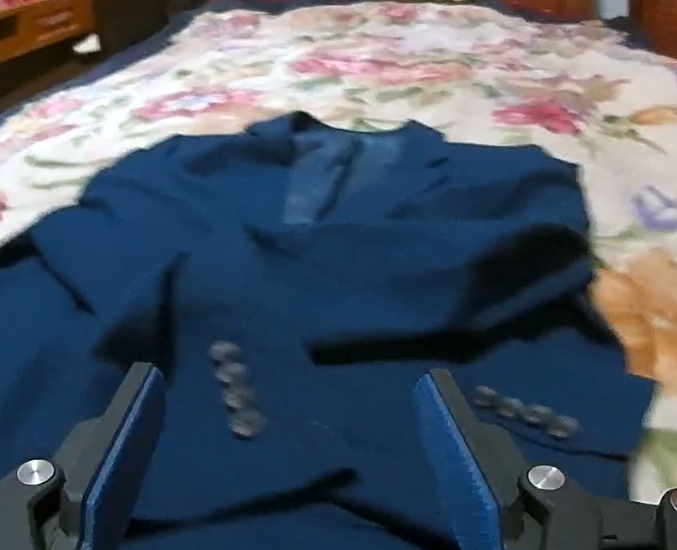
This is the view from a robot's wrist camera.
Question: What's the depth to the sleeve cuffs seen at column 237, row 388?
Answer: Approx. 22.4 cm.

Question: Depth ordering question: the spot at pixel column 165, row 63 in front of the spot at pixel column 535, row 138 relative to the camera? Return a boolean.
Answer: False

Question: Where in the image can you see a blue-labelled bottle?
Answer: I don't see a blue-labelled bottle.

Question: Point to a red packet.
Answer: This image doesn't seem to have a red packet in it.

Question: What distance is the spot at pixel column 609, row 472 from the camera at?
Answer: Approx. 17.9 cm.

